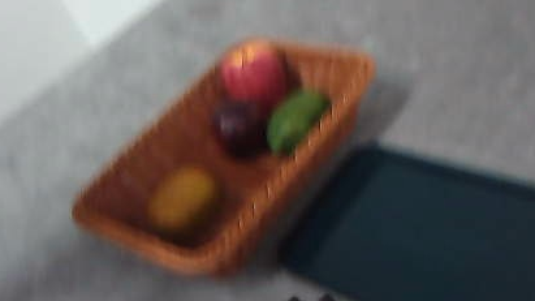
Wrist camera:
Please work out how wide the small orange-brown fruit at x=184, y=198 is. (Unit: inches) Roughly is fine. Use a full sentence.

The width of the small orange-brown fruit at x=184, y=198 is 3 inches.

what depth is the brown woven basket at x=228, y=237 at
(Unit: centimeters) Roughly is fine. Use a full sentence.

Relative to the camera, the brown woven basket at x=228, y=237 sits at a depth of 47 centimeters.

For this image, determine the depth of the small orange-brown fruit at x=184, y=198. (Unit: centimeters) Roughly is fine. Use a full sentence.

The depth of the small orange-brown fruit at x=184, y=198 is 52 centimeters.

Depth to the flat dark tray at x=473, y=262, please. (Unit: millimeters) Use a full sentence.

The z-distance from the camera to the flat dark tray at x=473, y=262 is 460 millimeters.

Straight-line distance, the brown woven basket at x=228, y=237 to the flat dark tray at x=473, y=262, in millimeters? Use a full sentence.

The distance separating the brown woven basket at x=228, y=237 and the flat dark tray at x=473, y=262 is roughly 194 millimeters.

